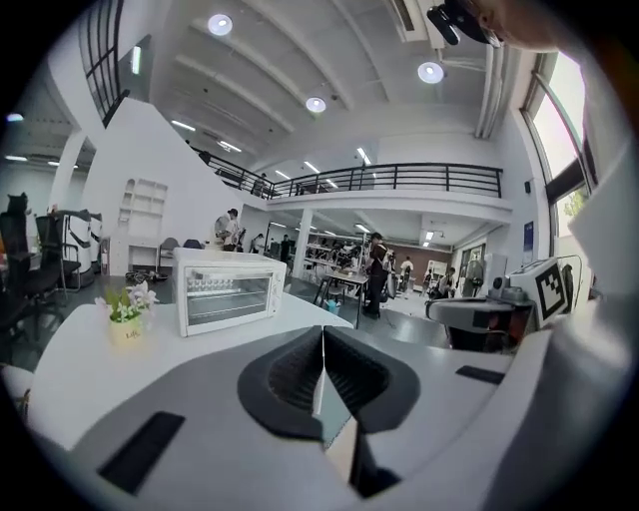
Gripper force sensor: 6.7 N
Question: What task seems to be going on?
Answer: Unclear; possibly tabletop manipulation with a gripper

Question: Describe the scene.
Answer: A wide fisheye view shows a large, bright indoor workspace with an upper level behind black railings. In front are a dark gripper and a white table holding a countertop appliance and a small pot of flowers. Several people are standing or working in the background, and there are tall windows on the right.

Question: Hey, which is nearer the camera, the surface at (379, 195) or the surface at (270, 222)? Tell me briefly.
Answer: The surface at (379, 195).

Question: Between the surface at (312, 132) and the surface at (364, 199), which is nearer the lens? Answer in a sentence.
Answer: It looks like the surface at (364, 199) is nearer.

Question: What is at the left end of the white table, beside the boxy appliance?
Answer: It is a small pale pot of artificial-looking flowers with green leaves.

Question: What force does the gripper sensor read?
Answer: 6.7 N

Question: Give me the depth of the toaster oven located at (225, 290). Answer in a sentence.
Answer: Its depth is about 0.46 metres.

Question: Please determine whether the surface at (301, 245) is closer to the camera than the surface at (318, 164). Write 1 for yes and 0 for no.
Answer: 1

